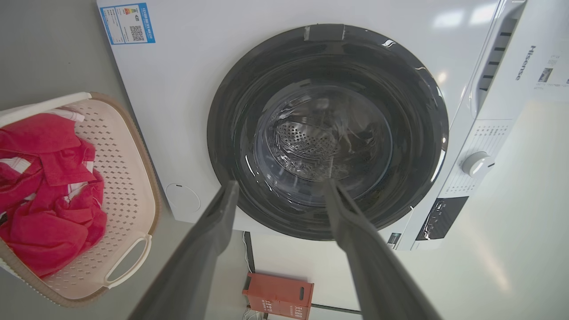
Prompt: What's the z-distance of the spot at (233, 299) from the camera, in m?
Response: About 1.514 meters

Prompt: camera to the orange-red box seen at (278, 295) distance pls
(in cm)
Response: About 171.7 centimeters

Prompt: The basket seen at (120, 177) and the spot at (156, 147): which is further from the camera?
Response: The spot at (156, 147)

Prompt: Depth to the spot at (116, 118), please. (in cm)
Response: About 37.7 centimeters

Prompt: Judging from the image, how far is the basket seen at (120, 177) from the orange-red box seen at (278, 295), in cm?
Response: About 163.4 centimeters

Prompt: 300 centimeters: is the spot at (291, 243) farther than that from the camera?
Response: No

